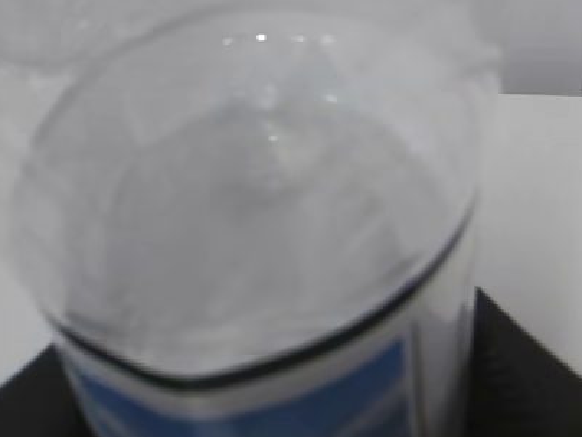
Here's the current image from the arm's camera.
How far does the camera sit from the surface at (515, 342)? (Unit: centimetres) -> 9.2 centimetres.
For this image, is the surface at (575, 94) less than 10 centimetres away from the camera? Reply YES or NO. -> NO.
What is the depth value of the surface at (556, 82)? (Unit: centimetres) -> 29.9 centimetres.
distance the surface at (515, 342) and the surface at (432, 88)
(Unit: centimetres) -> 23.0 centimetres.
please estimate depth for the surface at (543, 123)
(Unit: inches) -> 10.9 inches.
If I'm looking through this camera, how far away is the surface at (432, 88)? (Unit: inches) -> 12.1 inches.
